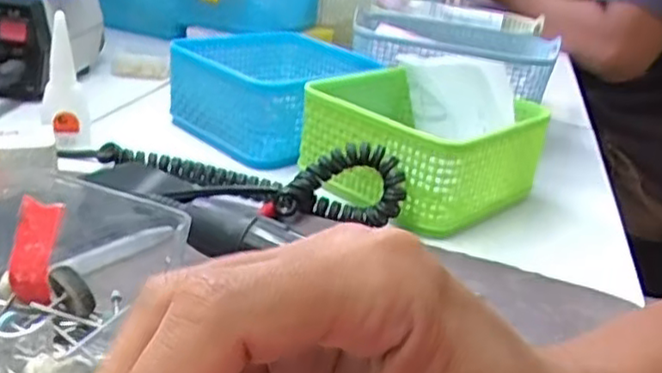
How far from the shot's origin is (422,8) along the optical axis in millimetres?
725

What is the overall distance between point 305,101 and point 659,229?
0.928m

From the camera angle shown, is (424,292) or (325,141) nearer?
(424,292)

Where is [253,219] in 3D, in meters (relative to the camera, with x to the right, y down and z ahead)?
(-0.037, 0.016, 0.331)

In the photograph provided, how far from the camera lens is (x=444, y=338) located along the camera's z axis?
5.86 inches

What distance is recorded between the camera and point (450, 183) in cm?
41.4

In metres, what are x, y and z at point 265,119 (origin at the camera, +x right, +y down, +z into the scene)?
(-0.046, -0.047, 0.479)

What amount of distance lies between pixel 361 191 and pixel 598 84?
0.616 metres

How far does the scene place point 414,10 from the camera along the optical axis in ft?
2.424

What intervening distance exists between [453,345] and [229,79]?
0.360 m

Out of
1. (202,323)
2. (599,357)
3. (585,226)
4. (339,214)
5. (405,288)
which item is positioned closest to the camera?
(202,323)

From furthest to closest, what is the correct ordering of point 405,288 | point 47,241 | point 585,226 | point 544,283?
1. point 585,226
2. point 544,283
3. point 47,241
4. point 405,288

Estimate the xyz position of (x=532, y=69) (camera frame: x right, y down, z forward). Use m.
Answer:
(0.152, -0.089, 0.521)

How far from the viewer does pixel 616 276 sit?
510 mm

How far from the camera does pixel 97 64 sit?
640 millimetres

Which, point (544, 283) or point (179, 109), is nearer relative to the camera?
point (544, 283)

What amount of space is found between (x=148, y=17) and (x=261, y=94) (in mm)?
381

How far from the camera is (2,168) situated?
0.422 metres

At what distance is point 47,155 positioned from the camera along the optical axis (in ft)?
1.424

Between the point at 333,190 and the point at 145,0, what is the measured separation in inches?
17.64

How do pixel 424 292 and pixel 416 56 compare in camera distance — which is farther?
pixel 416 56

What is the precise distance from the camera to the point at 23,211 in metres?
0.291
